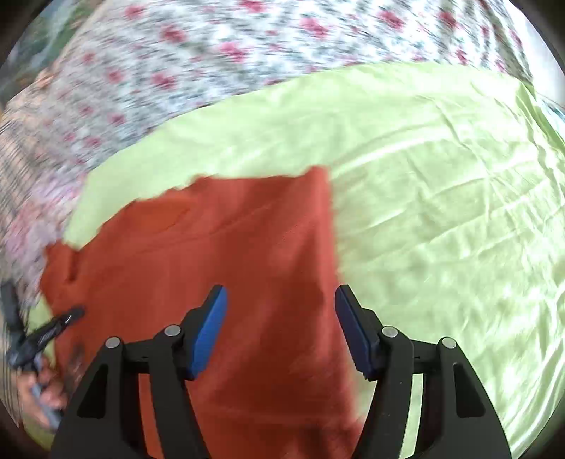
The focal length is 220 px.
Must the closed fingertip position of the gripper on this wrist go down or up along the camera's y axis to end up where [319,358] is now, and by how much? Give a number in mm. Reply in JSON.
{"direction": "down", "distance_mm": 38}

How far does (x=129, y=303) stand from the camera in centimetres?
16.9

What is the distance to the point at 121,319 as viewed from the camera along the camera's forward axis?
158mm

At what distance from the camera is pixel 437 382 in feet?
0.159

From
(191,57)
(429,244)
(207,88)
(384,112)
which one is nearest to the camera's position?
(429,244)

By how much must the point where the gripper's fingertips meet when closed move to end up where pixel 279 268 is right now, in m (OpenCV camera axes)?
(-0.001, -0.010, 0.031)

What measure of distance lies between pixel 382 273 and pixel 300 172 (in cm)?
14.0

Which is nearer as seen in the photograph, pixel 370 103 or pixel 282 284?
pixel 282 284

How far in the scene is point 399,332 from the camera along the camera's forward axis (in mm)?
69

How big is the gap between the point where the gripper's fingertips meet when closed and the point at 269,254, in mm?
46

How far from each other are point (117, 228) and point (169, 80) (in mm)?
284

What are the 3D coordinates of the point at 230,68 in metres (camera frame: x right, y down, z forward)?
(-0.086, -0.285, 0.292)

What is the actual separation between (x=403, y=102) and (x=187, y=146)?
0.337 meters

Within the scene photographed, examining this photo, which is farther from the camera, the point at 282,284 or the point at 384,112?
the point at 384,112

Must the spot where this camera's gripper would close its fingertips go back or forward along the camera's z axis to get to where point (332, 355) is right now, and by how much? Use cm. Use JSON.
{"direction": "back", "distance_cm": 2.0}

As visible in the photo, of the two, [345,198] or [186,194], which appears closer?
[345,198]

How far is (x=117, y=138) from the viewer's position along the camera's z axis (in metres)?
0.379

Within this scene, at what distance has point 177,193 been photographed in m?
0.267

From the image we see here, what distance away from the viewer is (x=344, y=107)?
0.246 meters

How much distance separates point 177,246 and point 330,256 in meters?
0.160

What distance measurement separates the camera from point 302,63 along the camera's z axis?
285 millimetres

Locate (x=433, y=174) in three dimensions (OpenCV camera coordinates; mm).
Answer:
(149, -57, 166)

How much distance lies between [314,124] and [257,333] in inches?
9.58

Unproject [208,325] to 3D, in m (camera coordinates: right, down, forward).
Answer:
(-0.030, 0.039, 0.081)

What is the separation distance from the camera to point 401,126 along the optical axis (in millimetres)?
206

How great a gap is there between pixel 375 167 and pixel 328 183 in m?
0.053

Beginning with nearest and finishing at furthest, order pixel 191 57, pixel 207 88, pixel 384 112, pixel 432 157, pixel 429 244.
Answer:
pixel 429 244
pixel 432 157
pixel 384 112
pixel 191 57
pixel 207 88
